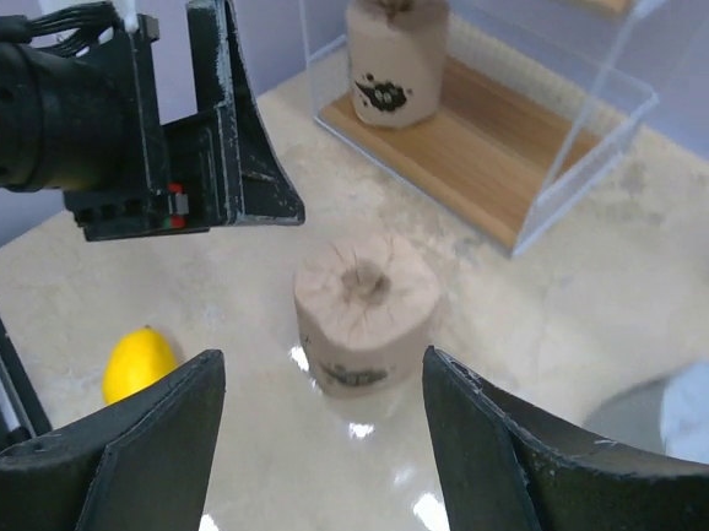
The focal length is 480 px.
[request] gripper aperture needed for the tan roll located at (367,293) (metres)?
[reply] 0.102 metres.
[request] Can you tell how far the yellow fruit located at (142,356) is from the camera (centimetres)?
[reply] 41.1 centimetres.
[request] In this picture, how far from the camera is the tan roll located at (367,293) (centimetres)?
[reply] 36.0 centimetres.
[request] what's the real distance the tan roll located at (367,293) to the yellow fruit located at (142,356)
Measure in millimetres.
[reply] 201 millimetres.
